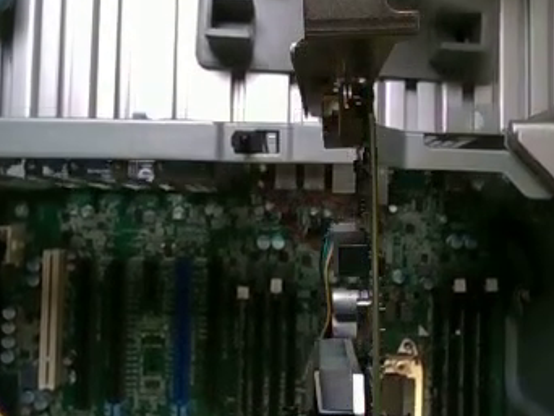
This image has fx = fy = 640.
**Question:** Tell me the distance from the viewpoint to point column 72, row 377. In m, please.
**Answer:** 0.407 meters, roughly.

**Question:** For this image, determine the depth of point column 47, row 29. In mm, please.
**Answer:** Depth: 435 millimeters.

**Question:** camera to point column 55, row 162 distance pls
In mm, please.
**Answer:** 297 millimeters or so.

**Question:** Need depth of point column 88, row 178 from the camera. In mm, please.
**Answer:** Point column 88, row 178 sits about 327 millimeters away.

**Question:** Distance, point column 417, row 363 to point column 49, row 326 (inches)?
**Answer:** Straight line: 9.2 inches.

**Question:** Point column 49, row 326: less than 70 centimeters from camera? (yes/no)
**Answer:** Yes.

